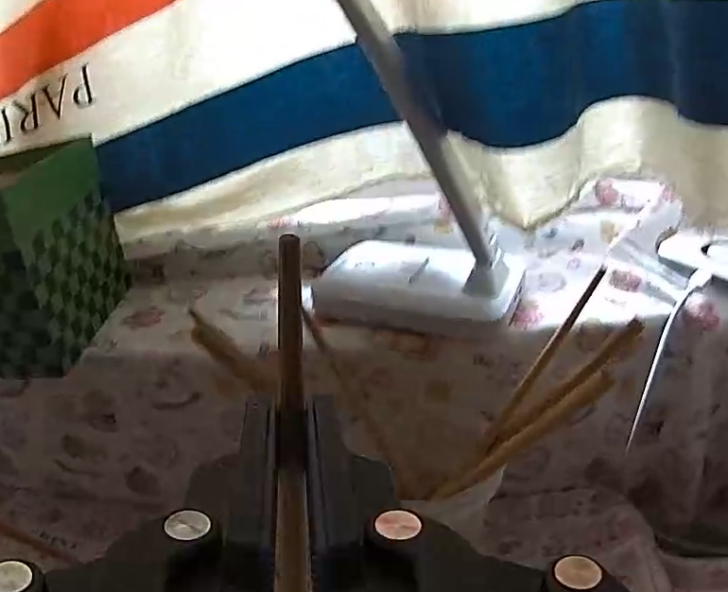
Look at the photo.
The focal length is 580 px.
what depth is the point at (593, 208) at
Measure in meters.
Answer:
0.441
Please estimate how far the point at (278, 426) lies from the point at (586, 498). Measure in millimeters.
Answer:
351
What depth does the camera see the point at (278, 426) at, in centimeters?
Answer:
11.6
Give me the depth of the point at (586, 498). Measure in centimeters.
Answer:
38.8
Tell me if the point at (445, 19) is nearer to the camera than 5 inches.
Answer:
no
